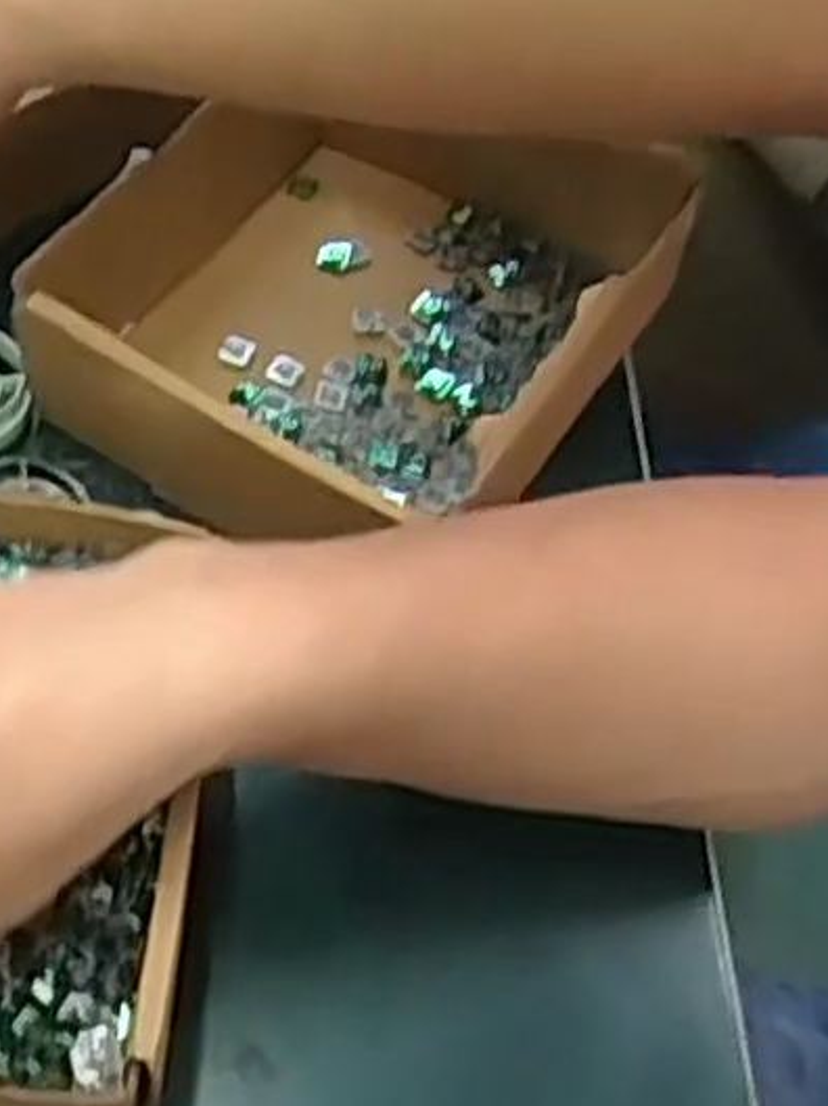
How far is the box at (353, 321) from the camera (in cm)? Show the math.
Edge pixels: (11, 282), (632, 347)
Physical size ≈ 18.7 cm
Size in pixels = √((632 - 11)² + (347 - 282)²) = 624 px
Focal length ≈ 1500 px
Depth = focal length × physical size / size in pixels = 1500 × 18.7 / 624 = 45.0 cm
